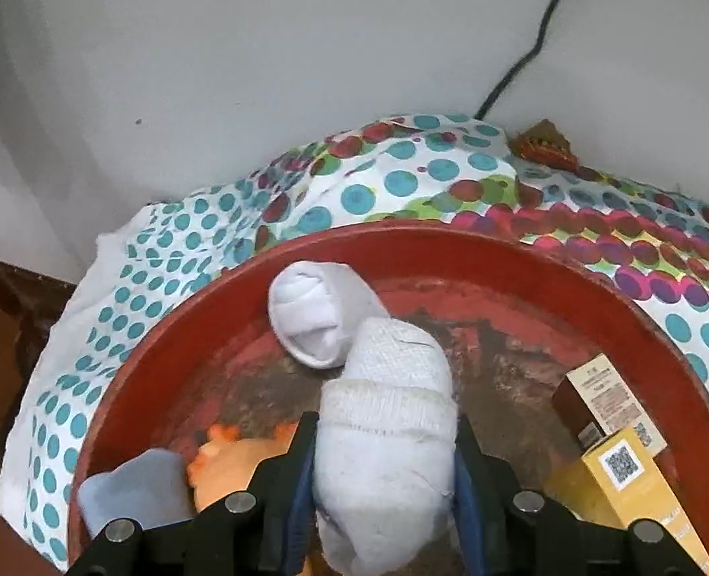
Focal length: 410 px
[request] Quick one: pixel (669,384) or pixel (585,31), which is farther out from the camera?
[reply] pixel (585,31)
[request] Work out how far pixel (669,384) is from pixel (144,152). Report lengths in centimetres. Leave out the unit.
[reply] 66.1
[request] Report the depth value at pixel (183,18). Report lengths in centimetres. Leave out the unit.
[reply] 35.9
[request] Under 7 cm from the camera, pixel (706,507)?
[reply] No
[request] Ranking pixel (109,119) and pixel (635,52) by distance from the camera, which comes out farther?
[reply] pixel (109,119)
